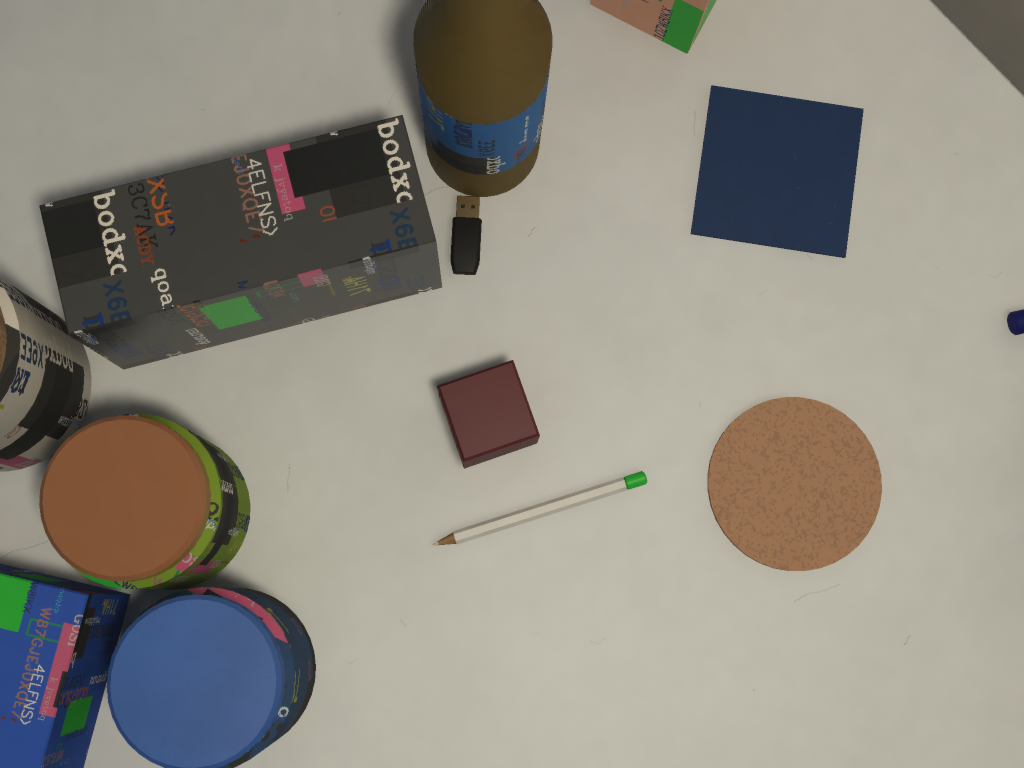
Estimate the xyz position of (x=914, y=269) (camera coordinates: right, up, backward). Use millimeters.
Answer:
(211, 60, -736)

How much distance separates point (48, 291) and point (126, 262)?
0.387 feet

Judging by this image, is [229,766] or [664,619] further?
[664,619]

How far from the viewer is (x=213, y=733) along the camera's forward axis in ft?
1.940

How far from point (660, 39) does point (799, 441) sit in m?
0.226

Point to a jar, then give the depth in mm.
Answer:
[143,504], 604 mm

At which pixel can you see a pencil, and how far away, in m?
(544,509), 0.707 m

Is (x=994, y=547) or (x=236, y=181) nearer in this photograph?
(x=236, y=181)

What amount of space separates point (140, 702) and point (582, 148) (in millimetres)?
356

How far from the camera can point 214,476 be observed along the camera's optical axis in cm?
62.5

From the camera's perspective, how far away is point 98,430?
60.8 cm

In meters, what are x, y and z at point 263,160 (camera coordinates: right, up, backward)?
(-0.112, 0.101, -0.636)

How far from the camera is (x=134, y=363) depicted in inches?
28.01

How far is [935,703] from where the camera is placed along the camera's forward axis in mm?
704

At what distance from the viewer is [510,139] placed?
0.652m

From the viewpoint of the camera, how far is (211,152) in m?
0.737

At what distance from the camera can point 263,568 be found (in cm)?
70.6

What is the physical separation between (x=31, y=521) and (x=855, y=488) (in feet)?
1.366

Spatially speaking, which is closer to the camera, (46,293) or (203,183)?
(203,183)
